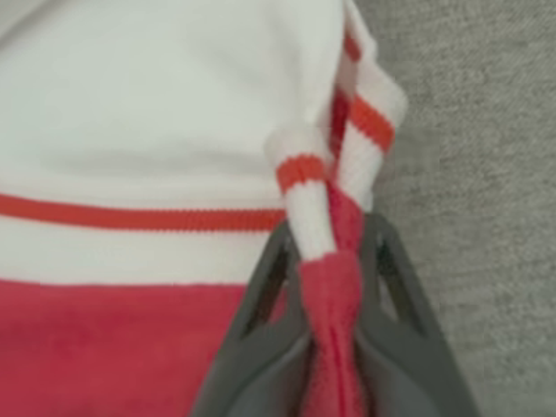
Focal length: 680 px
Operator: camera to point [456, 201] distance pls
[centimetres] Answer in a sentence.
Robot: Point [456, 201] is at a depth of 11.2 centimetres.
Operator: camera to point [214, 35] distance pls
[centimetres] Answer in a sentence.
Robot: Point [214, 35] is at a depth of 12.9 centimetres.
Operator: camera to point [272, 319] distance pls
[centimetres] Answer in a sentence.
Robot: Point [272, 319] is at a depth of 8.6 centimetres.
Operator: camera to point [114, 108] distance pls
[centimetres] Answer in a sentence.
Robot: Point [114, 108] is at a depth of 12.7 centimetres.
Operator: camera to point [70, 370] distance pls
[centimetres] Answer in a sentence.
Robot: Point [70, 370] is at a depth of 11.0 centimetres.
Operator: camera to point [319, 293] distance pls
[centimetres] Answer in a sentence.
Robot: Point [319, 293] is at a depth of 8.4 centimetres.
